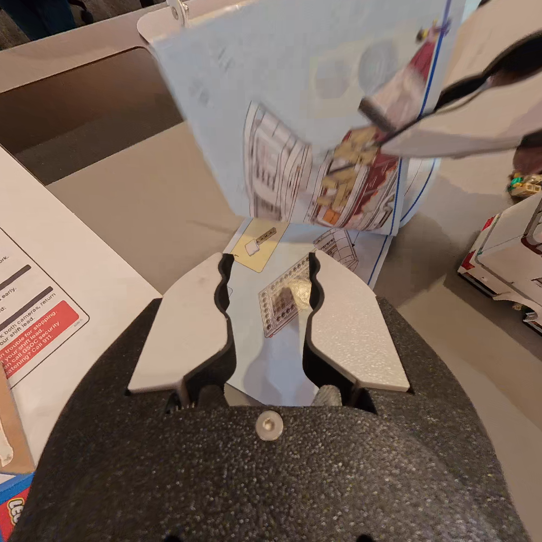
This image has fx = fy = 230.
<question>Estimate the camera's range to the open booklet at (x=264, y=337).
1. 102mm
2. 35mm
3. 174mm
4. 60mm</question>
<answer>3</answer>
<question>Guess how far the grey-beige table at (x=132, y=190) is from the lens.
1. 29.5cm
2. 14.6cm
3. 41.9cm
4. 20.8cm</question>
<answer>4</answer>
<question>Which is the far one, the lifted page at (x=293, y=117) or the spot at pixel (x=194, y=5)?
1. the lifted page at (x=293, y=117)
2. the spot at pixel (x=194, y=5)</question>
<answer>2</answer>
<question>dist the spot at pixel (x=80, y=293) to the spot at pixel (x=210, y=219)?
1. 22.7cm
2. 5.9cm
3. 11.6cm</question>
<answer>3</answer>
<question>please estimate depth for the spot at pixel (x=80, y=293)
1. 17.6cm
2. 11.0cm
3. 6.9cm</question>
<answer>1</answer>
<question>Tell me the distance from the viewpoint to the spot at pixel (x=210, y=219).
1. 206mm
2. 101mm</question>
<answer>1</answer>
